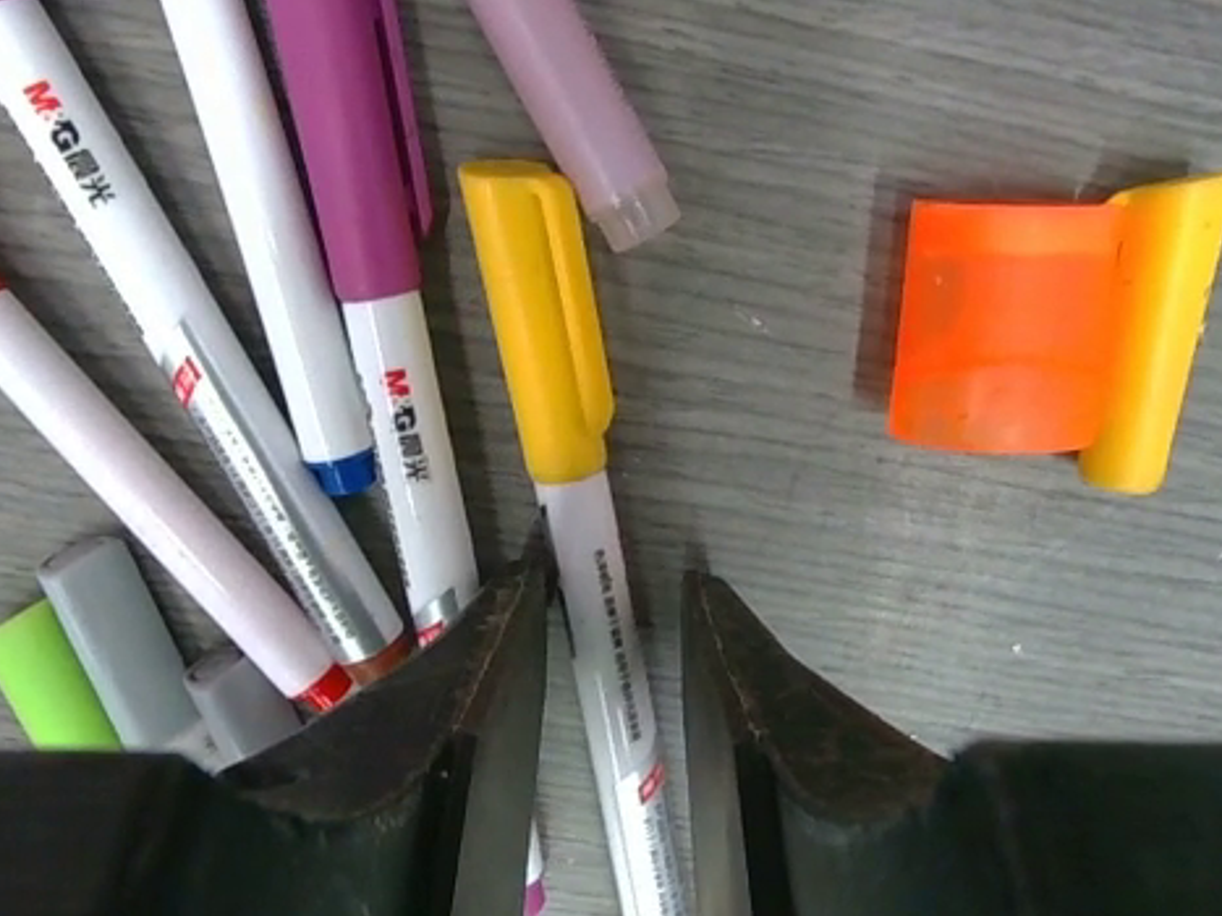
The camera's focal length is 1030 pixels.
| width (the orange cap at pixel (1008,286)) | 2.7 cm. |
| width across the yellow cap at pixel (522,208) | 1.3 cm. |
| range to the orange cap at pixel (1008,286) | 12.4 cm. |
| the yellow cap at pixel (522,208) end-to-end length | 4.0 cm. |
